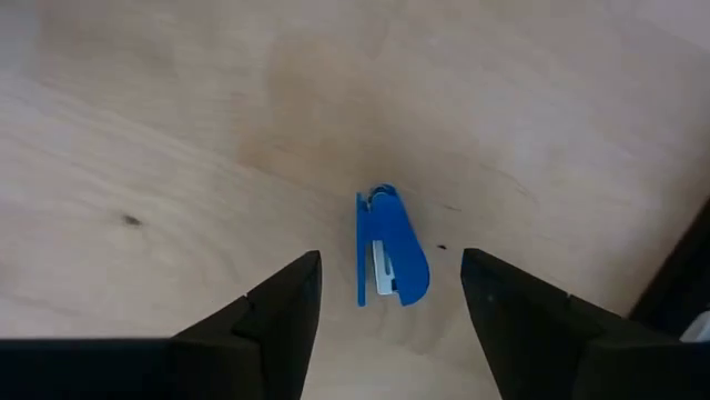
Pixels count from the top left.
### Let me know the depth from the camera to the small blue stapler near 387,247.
0.114 metres

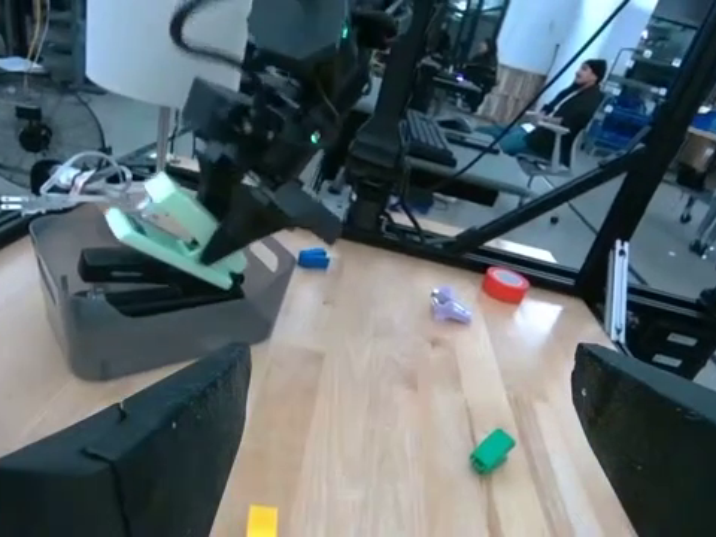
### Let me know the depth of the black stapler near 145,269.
0.428 metres

